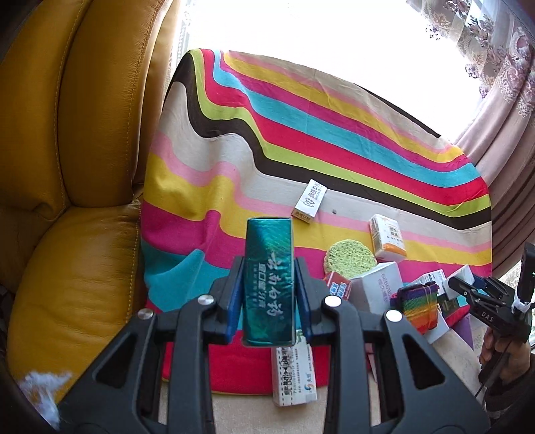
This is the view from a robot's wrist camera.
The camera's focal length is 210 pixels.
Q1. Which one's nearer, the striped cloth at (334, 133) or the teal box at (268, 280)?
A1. the teal box

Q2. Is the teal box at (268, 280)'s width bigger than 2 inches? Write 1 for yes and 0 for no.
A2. 0

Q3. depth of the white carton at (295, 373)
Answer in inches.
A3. About 4.7 inches from the camera.

